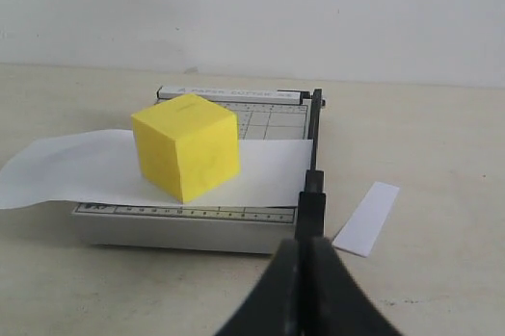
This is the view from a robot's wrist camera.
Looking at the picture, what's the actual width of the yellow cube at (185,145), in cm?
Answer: 8.7 centimeters
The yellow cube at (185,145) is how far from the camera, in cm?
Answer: 36.1 centimeters
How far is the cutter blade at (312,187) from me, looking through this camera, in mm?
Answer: 357 millimeters
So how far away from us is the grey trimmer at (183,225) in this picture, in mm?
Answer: 373 millimeters
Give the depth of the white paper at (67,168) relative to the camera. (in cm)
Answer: 42.1 centimeters
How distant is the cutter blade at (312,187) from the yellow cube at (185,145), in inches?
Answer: 4.0 inches
